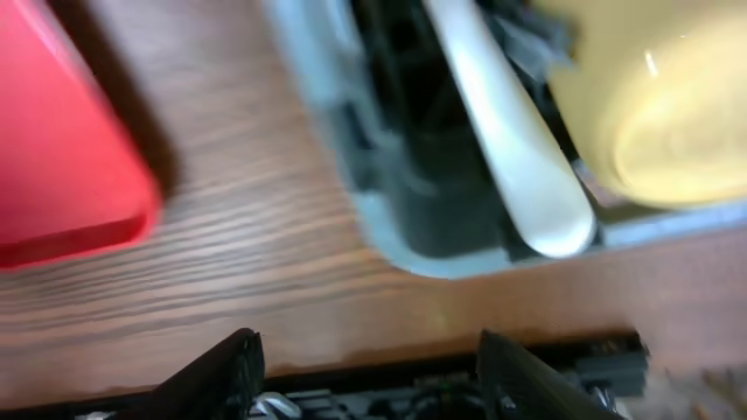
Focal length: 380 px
Q1. how far from the red tray at (78, 197) are the gripper tips right now
Report lengths in millimeters. Roughly is fine.
A1. about 254 millimetres

